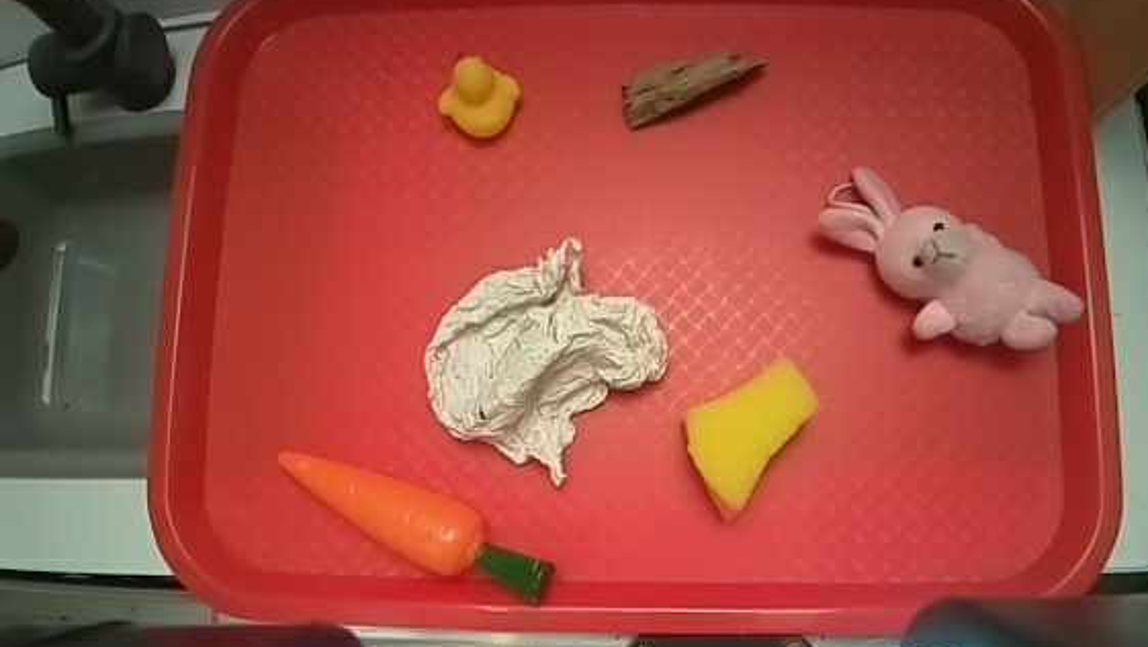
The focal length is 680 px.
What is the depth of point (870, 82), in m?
0.309
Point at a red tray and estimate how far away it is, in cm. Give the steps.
Location: (952, 471)
Opposite edges: (166, 291), (1106, 291)
Span in pixels = 1106 - 166 = 940 px
Actual span ≈ 42.3 cm
Depth = focal length * actual span / span in pixels = 680 * 42.3 / 940 = 30.6 cm
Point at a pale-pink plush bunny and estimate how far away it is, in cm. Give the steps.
Location: (985, 289)
Opposite edges: (830, 206), (1046, 346)
Span in pixels = sqrt((1046 - 830)^2 + (346 - 206)^2) = 257 px
Actual span ≈ 10.5 cm
Depth = focal length * actual span / span in pixels = 680 * 10.5 / 257 = 27.8 cm
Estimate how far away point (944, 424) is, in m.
0.296
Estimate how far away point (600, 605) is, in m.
0.283
